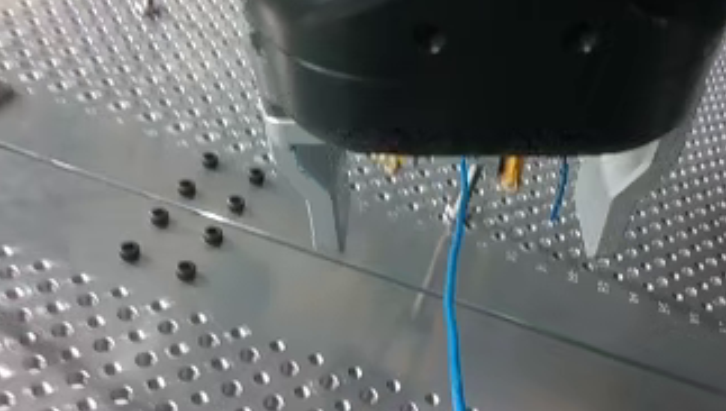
The surface at 75,81 lies at roughly 46.8 centimetres from the camera.
The straight-line distance between the surface at 198,223 and the surface at 75,81 is 15.4 centimetres.
Measured point to point, the surface at 439,342 and the surface at 68,257 are 19.2 centimetres apart.
The 3D distance between the surface at 257,142 and the surface at 192,153 comes to 4.4 centimetres.
Relative to the camera, the surface at 192,153 sits at a depth of 43.6 centimetres.
Measured from the camera, the surface at 198,223 is 39.1 centimetres away.
